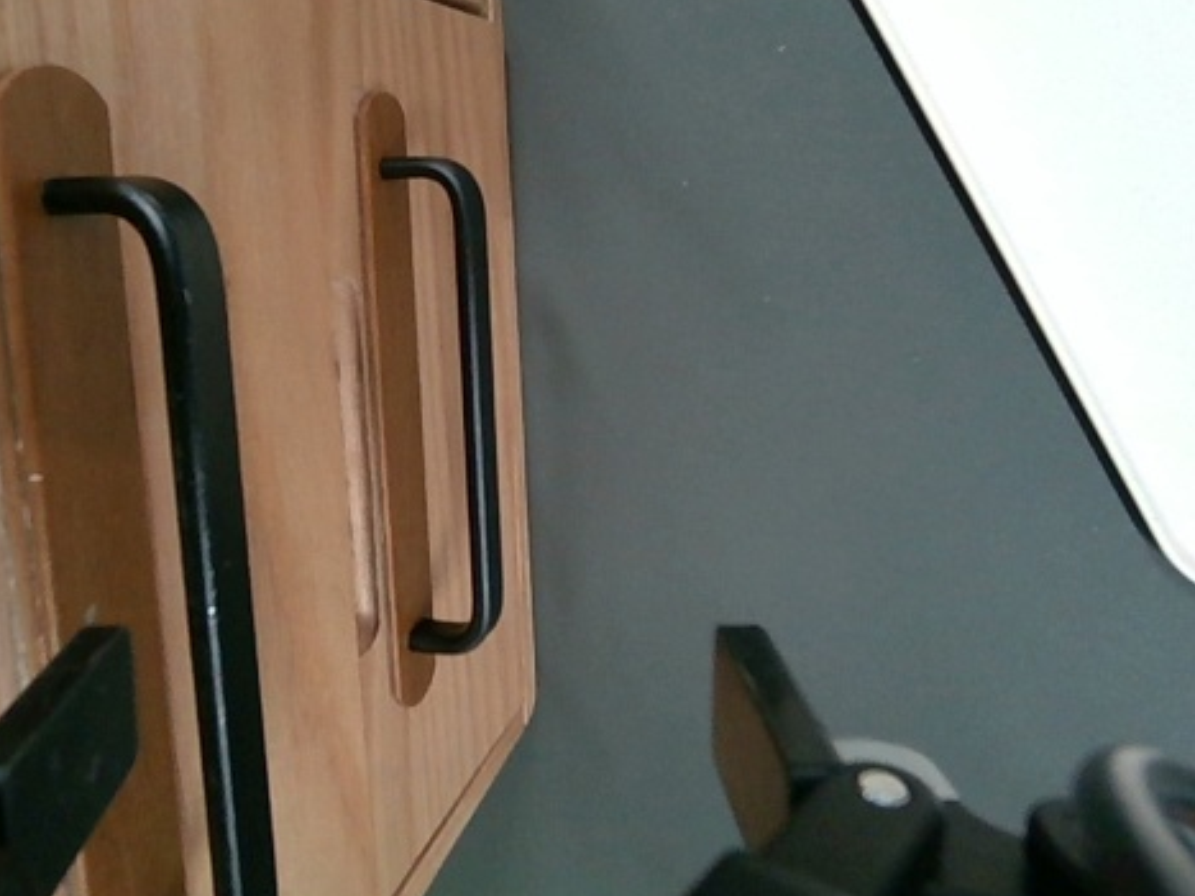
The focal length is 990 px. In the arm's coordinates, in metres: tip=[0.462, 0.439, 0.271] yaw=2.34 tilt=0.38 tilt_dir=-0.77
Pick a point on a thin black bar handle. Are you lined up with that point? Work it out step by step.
Thin black bar handle: at (147, 203)
Going straight down, the gripper lands at: (711, 334)
Gap right in the picture ≈ -0.057 m
Gap up in the picture ≈ 0.069 m
Picture right, in the arm's axes = (cos(yaw), sin(yaw)) = (cos(2.34), sin(2.34)) = (-0.696, 0.718)
Picture up, in the arm's axes = (-sin(yaw), cos(yaw)) = (-0.718, -0.696)
Move = gap right · picture right + gap up · picture up = -0.057 · (-0.696, 0.718) + 0.069 · (-0.718, -0.696) = (-0.010, -0.089) m
Goal = tip + move = (0.462, 0.439) + (-0.010, -0.089) = (0.452, 0.350) m
Distance to move = √((-0.010)² + (-0.089)²) = 0.090 m
Lined up (within 0.02 m)? 0.090 ≥ 0.02, so no
